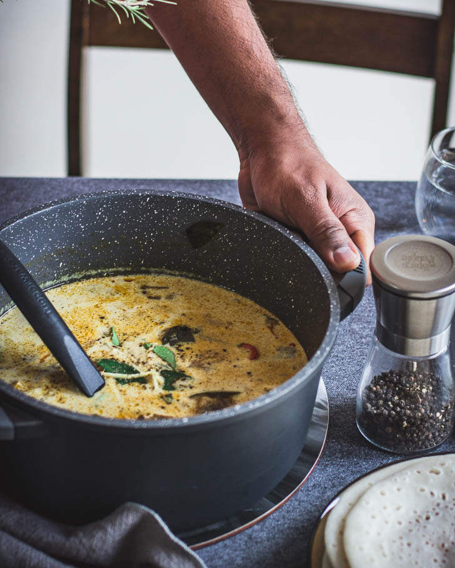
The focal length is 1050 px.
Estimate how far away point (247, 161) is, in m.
0.998
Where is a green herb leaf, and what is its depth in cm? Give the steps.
Position in the image: (116, 367)
Endpoints: (96, 361), (138, 372)
Apparent size = √((138 − 96)² + (372 − 361)²) = 43 px
Actual size ≈ 3.3 cm
Distance from the camera = focal length × actual size / apparent size = 1050 × 3.3 / 43 = 80.6 cm
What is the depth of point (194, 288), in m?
0.925
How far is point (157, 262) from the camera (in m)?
0.939
